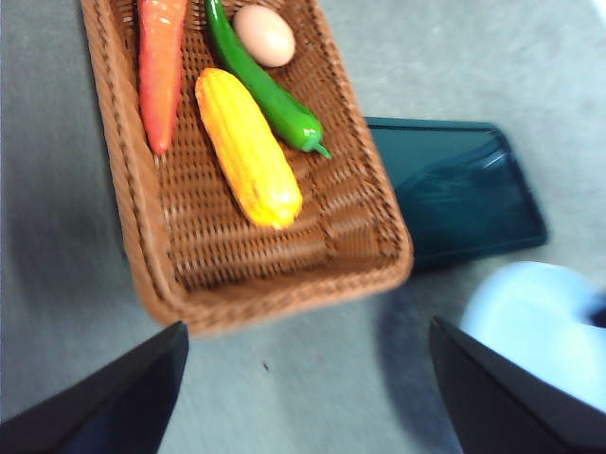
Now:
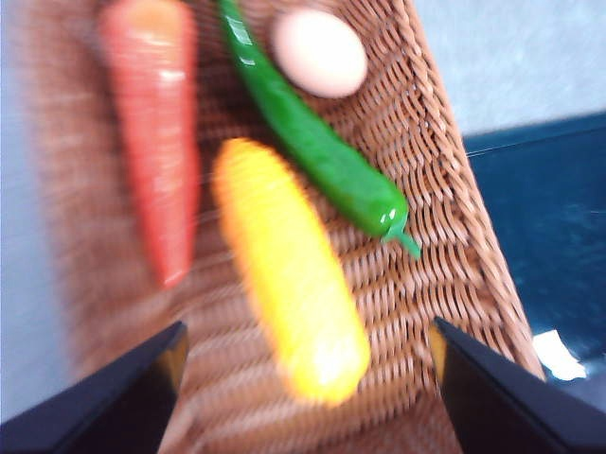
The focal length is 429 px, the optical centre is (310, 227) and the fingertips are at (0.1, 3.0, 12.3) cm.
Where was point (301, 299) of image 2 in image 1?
[260, 154]
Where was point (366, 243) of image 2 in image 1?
[293, 162]
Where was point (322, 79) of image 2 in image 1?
[268, 51]
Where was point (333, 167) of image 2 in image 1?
[274, 100]
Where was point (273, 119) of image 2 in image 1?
[236, 67]
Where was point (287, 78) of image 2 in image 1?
[245, 49]
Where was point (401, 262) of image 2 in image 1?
[315, 174]
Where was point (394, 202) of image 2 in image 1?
[314, 124]
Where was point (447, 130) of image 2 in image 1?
[345, 85]
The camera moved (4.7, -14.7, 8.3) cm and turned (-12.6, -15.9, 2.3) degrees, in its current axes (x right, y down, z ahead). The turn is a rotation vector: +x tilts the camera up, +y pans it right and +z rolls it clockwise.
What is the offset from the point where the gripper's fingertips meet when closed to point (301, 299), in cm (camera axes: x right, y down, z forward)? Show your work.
Same point in image 1: (260, 154)
Lens distortion: small
With the camera's turn undone = (260, 154) rotated by (12.6, 15.9, -2.3) degrees = (376, 50)
Disparity in y = 50 - 299 = -249 px
Pixels from centre = 50 - 227 = -177 px
Depth = (focal length * move down - pixels from centre * move ahead) / disparity = (429 * (-14.7) - (-177) * 8.3) / (-249) = (-6306.3 - (-1469.1)) / (-249) = -4837.2 / (-249) = 19.4 cm
Right of the camera = (x - centre x) * depth / focal length = (301 - 310) * 19.4 / 429 = -0.4 cm
Down from the camera = (y - centre y) * depth / focal length = (299 - 227) * 19.4 / 429 = 3.3 cm
Offset = (right, down, depth) - fingertips = (-0.4, 3.3, 19.4) - (0.1, 3.0, 12.3) = (-0.5, 0.3, 7.1) cm
Between the fingers? no
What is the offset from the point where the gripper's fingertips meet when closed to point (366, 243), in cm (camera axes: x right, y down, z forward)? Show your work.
Same point in image 1: (293, 162)
Lens distortion: small
With the camera's turn undone = (293, 162) rotated by (12.6, 15.9, -2.3) degrees = (412, 55)
Disparity in y = 55 - 243 = -188 px
Pixels from centre = 55 - 227 = -172 px
Depth = (focal length * move down - pixels from centre * move ahead) / disparity = (429 * (-14.7) - (-172) * 8.3) / (-188) = (-6306.3 - (-1427.6)) / (-188) = -4878.7 / (-188) = 26.0 cm
Right of the camera = (x - centre x) * depth / focal length = (366 - 310) * 26.0 / 429 = 3.4 cm
Down from the camera = (y - centre y) * depth / focal length = (243 - 227) * 26.0 / 429 = 1.0 cm
Offset = (right, down, depth) - fingertips = (3.4, 1.0, 26.0) - (0.1, 3.0, 12.3) = (3.3, -2.0, 13.7) cm
Between the fingers? no
